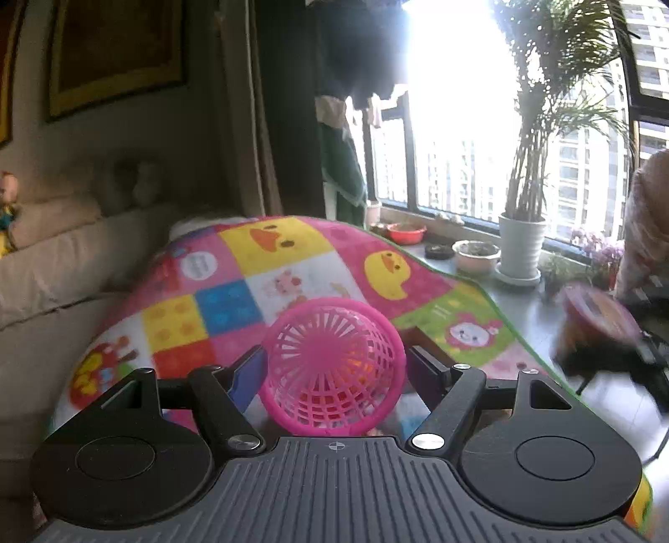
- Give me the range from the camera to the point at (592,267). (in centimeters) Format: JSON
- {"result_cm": 121.7}
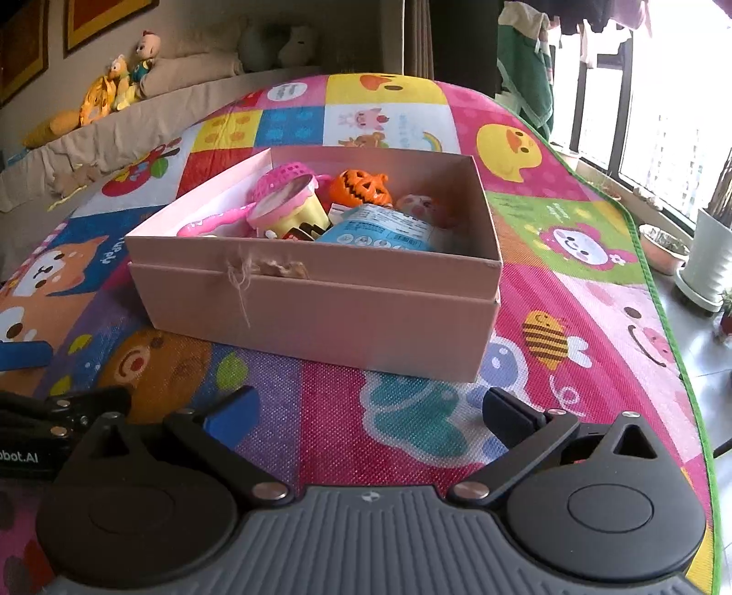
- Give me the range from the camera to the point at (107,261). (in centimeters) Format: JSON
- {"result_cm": 27.2}
